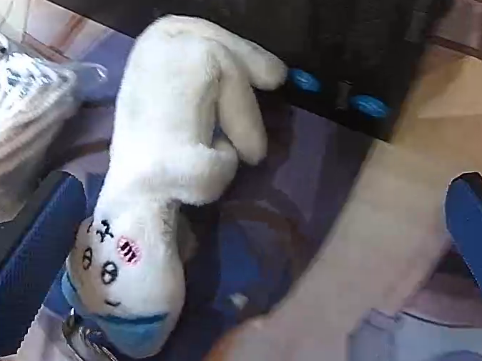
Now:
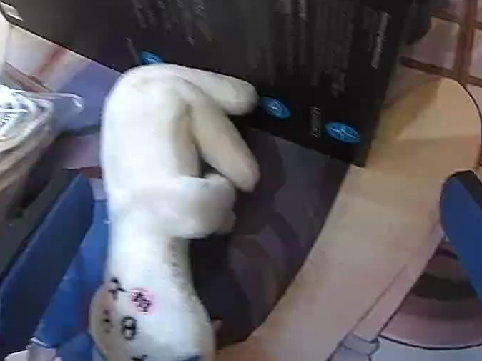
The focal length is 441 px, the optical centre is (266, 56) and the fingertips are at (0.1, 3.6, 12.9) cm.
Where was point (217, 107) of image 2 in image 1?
[247, 79]
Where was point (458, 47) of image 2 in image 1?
out of view
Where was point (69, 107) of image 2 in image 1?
[92, 77]
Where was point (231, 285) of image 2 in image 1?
[252, 257]
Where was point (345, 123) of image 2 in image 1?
[374, 97]
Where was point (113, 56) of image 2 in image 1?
[138, 26]
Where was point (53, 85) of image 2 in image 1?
[75, 55]
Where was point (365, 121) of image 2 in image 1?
[394, 96]
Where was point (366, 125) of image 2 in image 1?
[395, 100]
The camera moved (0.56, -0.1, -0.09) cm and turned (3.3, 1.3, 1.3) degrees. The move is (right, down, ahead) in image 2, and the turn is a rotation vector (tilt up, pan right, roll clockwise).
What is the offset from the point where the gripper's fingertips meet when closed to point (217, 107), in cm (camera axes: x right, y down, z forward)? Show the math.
Match in image 1: (247, 79)
Lens distortion: small
With the camera's turn undone = (247, 79) rotated by (-3.3, -1.3, -1.3) degrees = (238, 105)
Shift in x = 238 - 217 = 21 px
Pixels from centre = 238 - 266 = -28 px
Depth = (focal length * move right - pixels from centre * move ahead) / shift = (441 * 0.56 - (-28) * (-0.09)) / 21 = (246.96 - 2.52) / 21 = 244.44 / 21 = 11.6 cm
Right of the camera = (x - centre x) * depth / focal length = (217 - 266) * 11.6 / 441 = -1.3 cm
Down from the camera = (y - centre y) * depth / focal length = (107 - 56) * 11.6 / 441 = 1.3 cm
From the fingertips = (right, down, depth) - fingertips = (-1.3, 1.3, 11.6) - (0.1, 3.6, 12.9) = (-1.4, -2.3, -1.3) cm
Would the fingertips close on that exact spot? no
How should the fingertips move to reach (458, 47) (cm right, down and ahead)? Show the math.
Match in image 1: out of view, so can't triangulate
Depth ≈ 16.3 cm
Right of the camera ≈ 7.6 cm
Down from the camera ≈ -0.3 cm
From the fingertips = (right, down, depth) - fingertips = (7.6, -0.3, 16.3) - (0.1, 3.6, 12.9) = (7.5, -3.9, 3.4) cm
Would the fingertips close on that exact spot? no
